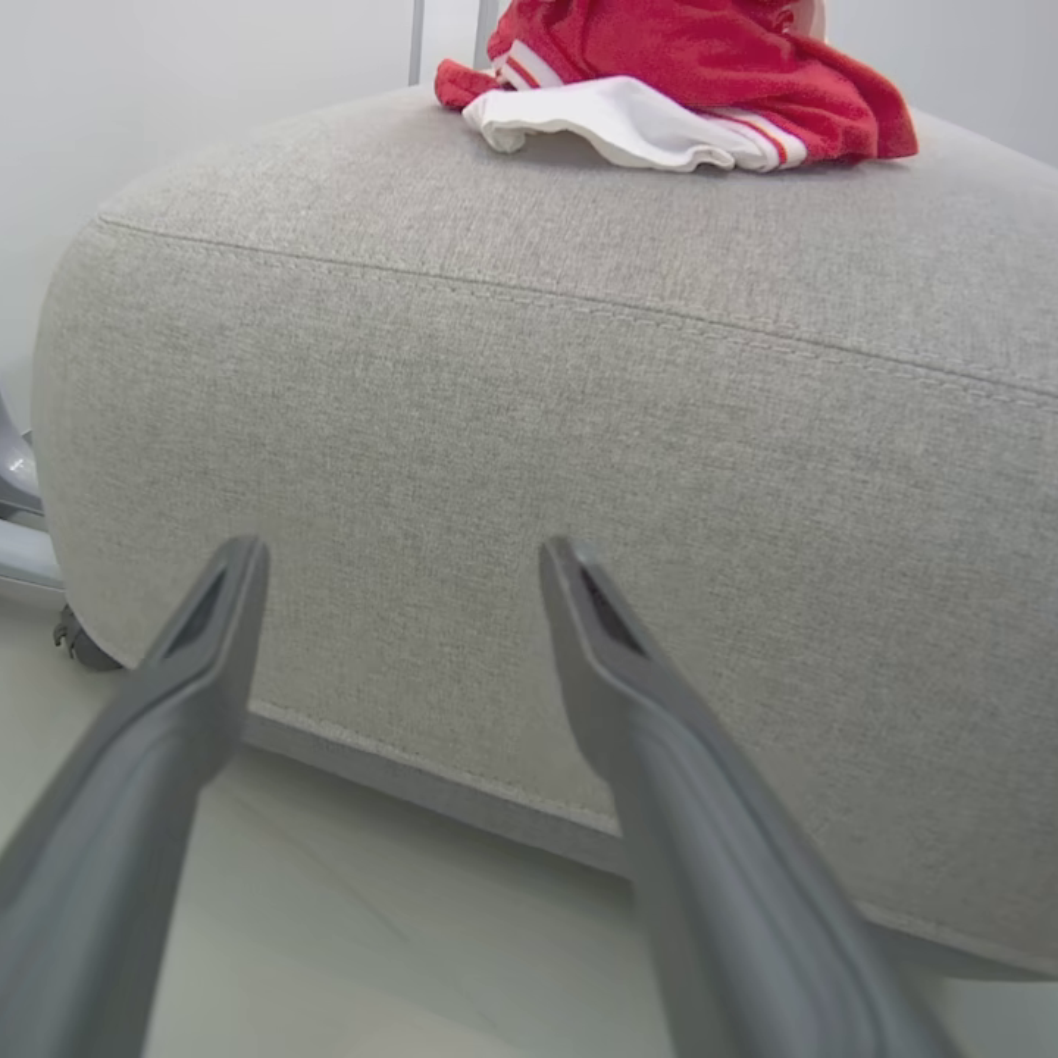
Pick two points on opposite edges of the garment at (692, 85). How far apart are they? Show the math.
True span ≈ 20.1 cm
Edges: (435, 85), (892, 85)
Span in the image = 892 − 435 = 457 px
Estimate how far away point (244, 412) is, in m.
0.265
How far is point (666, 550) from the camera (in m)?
0.233
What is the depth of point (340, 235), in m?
0.259
